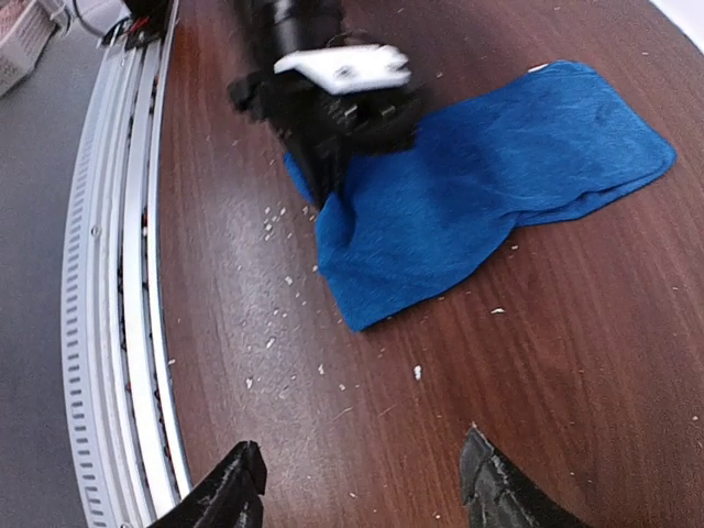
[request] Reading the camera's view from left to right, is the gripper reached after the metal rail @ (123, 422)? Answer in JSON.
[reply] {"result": "yes"}
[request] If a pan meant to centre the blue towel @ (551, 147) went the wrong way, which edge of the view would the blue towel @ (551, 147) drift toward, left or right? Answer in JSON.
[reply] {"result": "right"}
